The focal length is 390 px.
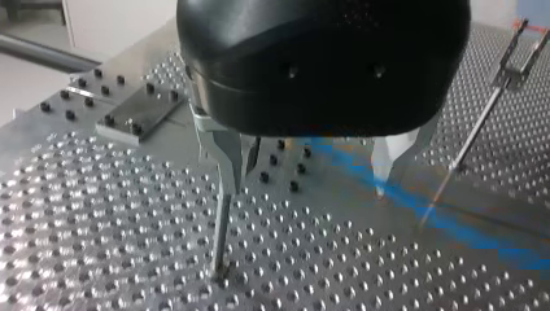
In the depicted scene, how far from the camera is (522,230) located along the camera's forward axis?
15.41 inches

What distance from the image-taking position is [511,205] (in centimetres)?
42.0

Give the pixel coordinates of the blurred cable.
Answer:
[420,207]

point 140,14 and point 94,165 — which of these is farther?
point 140,14

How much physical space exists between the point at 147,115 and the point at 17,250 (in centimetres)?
19.0

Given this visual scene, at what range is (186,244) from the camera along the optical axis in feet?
1.022

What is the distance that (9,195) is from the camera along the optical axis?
32.0 cm

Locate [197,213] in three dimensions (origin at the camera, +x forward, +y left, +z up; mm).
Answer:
(338, 70, -39)

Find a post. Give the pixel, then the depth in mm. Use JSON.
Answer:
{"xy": [221, 233], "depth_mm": 268}

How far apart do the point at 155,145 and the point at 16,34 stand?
2002 mm

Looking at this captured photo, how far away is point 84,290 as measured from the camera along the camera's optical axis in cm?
26.7

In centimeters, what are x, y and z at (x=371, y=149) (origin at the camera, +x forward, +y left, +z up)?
(45.7, -10.7, 2.1)

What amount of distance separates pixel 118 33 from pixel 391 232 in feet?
5.719

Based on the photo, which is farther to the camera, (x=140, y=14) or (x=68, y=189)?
(x=140, y=14)

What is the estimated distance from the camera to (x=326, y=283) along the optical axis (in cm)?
30.5

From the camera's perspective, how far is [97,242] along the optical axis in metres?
0.300

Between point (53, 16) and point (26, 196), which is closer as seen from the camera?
point (26, 196)

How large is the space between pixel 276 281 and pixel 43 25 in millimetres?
2271

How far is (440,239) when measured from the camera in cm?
36.3
